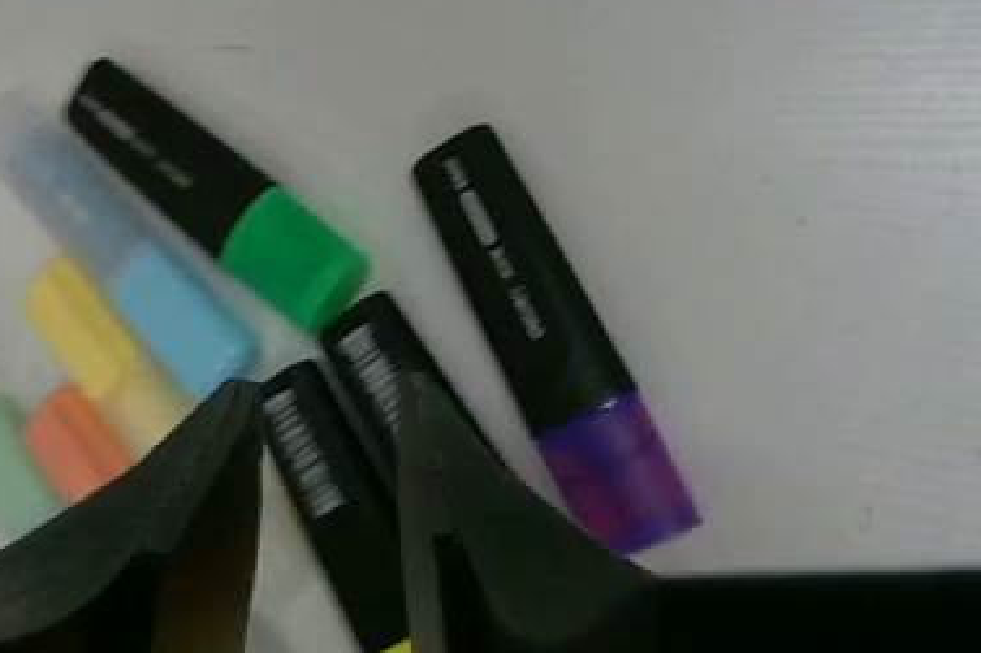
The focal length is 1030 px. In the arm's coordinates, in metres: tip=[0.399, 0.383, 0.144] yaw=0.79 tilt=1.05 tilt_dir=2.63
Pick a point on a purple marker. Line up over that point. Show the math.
Purple marker: pixel (599, 440)
Where the gripper would land: (519, 391)
Offset right in the image ≈ 0.018 m
Offset up in the image ≈ -0.011 m
Image right, in the arm's axes = (cos(yaw), sin(yaw)) = (cos(0.79), sin(0.79)) = (0.704, 0.710)
Image up, in the arm's axes = (-sin(yaw), cos(yaw)) = (-0.710, 0.704)
Move = offset right × image right + offset up × image up = 0.018 × (0.704, 0.710) + (-0.011) × (-0.710, 0.704) = (0.020, 0.005) m
Target = tip + move = (0.399, 0.383) + (0.020, 0.005) = (0.419, 0.388) m
Distance to move = √(0.020² + 0.005²) = 0.021 m
Lined up already (within 0.02 m)? 0.021 ≥ 0.02, so no
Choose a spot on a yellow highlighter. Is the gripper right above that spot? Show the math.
Yellow highlighter: pixel (118, 375)
Where the gripper would land: (519, 391)
Offset right in the image ≈ -0.112 m
Offset up in the image ≈ 0.006 m
Image right, in the arm's axes = (cos(yaw), sin(yaw)) = (cos(0.79), sin(0.79)) = (0.704, 0.710)
Image up, in the arm's axes = (-sin(yaw), cos(yaw)) = (-0.710, 0.704)
Move = offset right × image right + offset up × image up = -0.112 × (0.704, 0.710) + 0.006 × (-0.710, 0.704) = (-0.083, -0.075) m
Target = tip + move = (0.399, 0.383) + (-0.083, -0.075) = (0.316, 0.308) m
Distance to move = √((-0.083)² + (-0.075)²) = 0.112 m
Lined up (within 0.02 m)? 0.112 ≥ 0.02, so no
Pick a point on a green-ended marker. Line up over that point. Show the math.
Green-ended marker: pixel (183, 167)
Where the gripper would land: (519, 391)
Offset right in the image ≈ -0.088 m
Offset up in the image ≈ 0.061 m
Image right, in the arm's axes = (cos(yaw), sin(yaw)) = (cos(0.79), sin(0.79)) = (0.704, 0.710)
Image up, in the arm's axes = (-sin(yaw), cos(yaw)) = (-0.710, 0.704)
Move = offset right × image right + offset up × image up = -0.088 × (0.704, 0.710) + 0.061 × (-0.710, 0.704) = (-0.105, -0.020) m
Target = tip + move = (0.399, 0.383) + (-0.105, -0.020) = (0.294, 0.363) m
Distance to move = √((-0.105)² + (-0.020)²) = 0.107 m
Lined up already (within 0.02 m)? 0.107 ≥ 0.02, so no
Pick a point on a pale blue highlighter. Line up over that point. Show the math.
Pale blue highlighter: pixel (178, 316)
Where the gripper would land: (519, 391)
Offset right in the image ≈ -0.090 m
Offset up in the image ≈ 0.022 m
Image right, in the arm's axes = (cos(yaw), sin(yaw)) = (cos(0.79), sin(0.79)) = (0.704, 0.710)
Image up, in the arm's axes = (-sin(yaw), cos(yaw)) = (-0.710, 0.704)
Move = offset right × image right + offset up × image up = -0.090 × (0.704, 0.710) + 0.022 × (-0.710, 0.704) = (-0.079, -0.048) m
Target = tip + move = (0.399, 0.383) + (-0.079, -0.048) = (0.320, 0.335) m
Distance to move = √((-0.079)² + (-0.048)²) = 0.092 m
Lined up already (within 0.02 m)? 0.092 ≥ 0.02, so no
